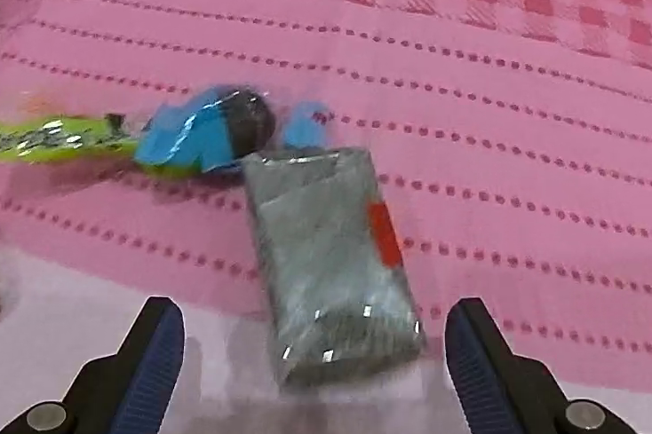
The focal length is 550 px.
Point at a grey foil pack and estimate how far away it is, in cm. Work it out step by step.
Pixel: (329, 258)
Opposite edges: (259, 272), (398, 249)
Span in the image = √((398 - 259)² + (272 - 249)²) = 141 px
True span ≈ 3.5 cm
Distance from the camera = focal length · true span / span in the image = 550 · 3.5 / 141 = 13.7 cm
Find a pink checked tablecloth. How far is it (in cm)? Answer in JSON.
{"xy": [583, 27], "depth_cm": 20.8}
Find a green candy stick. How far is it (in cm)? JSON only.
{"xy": [50, 134], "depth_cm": 15.6}
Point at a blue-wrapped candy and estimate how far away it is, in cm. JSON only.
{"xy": [210, 125], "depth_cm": 15.4}
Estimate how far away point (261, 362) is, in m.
0.14
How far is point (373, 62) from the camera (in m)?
0.20
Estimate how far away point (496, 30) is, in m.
0.21
